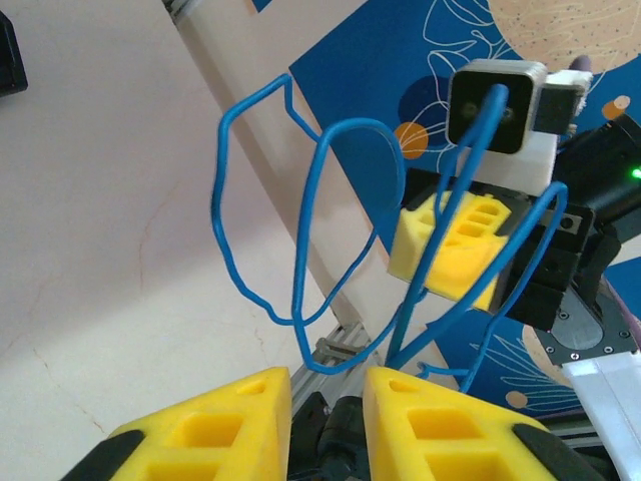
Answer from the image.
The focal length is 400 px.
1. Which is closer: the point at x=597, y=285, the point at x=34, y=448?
The point at x=597, y=285.
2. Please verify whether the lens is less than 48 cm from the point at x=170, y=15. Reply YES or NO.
NO.
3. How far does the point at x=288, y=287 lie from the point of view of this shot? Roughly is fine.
68 cm.
